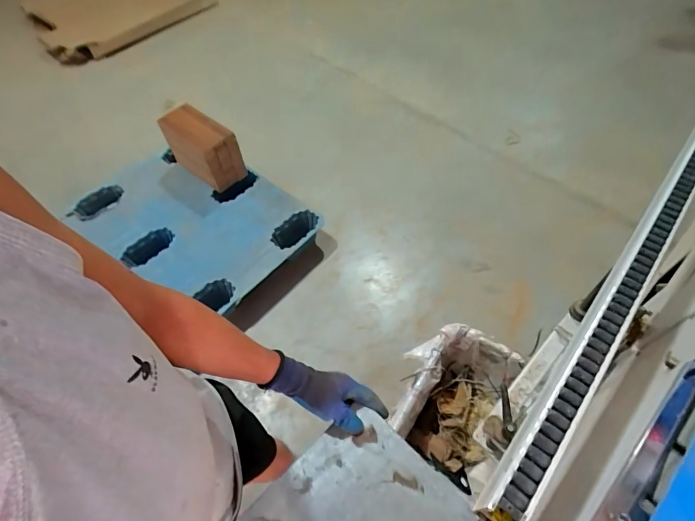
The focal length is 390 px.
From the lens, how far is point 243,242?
5.854ft

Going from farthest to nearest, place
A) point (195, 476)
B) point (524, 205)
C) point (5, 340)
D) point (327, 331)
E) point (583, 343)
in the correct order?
1. point (524, 205)
2. point (327, 331)
3. point (583, 343)
4. point (195, 476)
5. point (5, 340)

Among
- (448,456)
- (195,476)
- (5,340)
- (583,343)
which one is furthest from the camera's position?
(448,456)

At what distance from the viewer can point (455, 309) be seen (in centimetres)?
159.4

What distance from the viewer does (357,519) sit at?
53.4cm

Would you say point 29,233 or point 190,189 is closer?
point 29,233

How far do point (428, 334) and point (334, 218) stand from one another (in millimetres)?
683

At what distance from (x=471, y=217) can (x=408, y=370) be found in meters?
0.862

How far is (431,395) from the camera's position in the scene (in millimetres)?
1227

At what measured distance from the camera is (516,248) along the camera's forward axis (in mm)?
1773

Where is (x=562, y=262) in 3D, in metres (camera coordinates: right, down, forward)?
(0.921, 0.008, 1.669)

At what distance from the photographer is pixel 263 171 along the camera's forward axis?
2.389 meters

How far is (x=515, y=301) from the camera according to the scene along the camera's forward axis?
1.638 m

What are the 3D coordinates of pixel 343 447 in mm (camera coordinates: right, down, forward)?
(-6, 276, 576)

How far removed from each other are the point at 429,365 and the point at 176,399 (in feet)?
3.078

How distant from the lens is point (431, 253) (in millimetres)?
1786

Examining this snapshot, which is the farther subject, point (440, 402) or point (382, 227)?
point (382, 227)

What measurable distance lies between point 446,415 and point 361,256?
0.785 meters

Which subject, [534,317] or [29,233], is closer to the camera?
[29,233]

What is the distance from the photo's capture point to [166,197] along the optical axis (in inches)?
73.39

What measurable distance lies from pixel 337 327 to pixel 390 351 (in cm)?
23.1

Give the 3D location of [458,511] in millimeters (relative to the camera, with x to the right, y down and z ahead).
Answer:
(149, 338, 524)

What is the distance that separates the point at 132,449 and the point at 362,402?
1.270ft
